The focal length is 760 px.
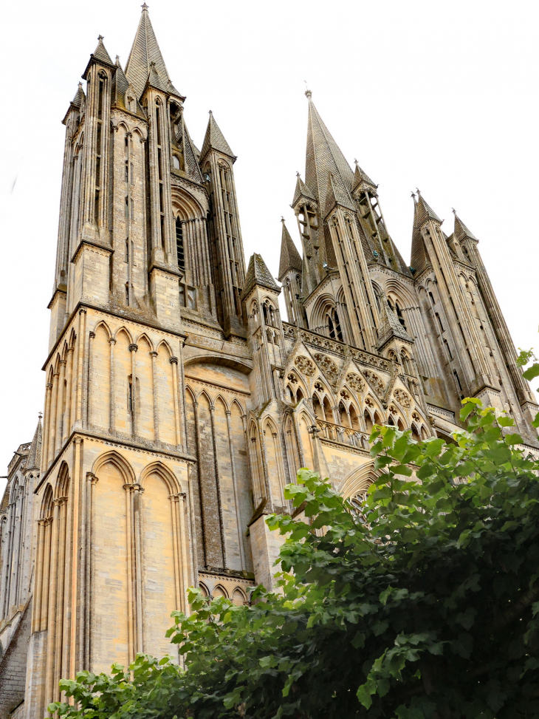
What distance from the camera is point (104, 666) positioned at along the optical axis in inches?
538

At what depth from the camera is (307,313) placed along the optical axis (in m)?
34.0

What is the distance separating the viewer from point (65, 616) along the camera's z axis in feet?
46.3

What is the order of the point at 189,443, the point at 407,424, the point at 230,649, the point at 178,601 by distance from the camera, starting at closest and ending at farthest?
the point at 230,649 → the point at 178,601 → the point at 189,443 → the point at 407,424

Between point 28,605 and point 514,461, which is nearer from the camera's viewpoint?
point 514,461

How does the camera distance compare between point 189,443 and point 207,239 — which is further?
point 207,239

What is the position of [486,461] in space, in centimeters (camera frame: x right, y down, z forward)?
(202, 95, 711)

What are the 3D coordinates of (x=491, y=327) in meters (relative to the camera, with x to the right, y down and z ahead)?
(9.21, -1.32, 31.70)

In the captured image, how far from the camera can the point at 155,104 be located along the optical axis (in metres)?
26.0

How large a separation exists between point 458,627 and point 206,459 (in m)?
13.6

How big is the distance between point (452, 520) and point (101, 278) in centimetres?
1408

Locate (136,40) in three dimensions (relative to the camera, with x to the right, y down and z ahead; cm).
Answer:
(-553, -1324, 3170)

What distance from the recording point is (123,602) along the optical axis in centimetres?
1452

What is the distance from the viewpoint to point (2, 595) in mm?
28234

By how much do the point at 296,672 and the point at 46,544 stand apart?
1079 cm

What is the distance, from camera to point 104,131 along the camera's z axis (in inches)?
893

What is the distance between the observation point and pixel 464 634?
249 inches

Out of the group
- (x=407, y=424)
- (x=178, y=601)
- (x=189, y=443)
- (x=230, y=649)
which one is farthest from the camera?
(x=407, y=424)

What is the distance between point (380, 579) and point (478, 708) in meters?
1.44

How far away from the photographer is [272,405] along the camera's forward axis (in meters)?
20.2

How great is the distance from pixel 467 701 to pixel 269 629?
282 centimetres

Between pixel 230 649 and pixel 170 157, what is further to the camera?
pixel 170 157

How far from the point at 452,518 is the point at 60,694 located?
31.7ft
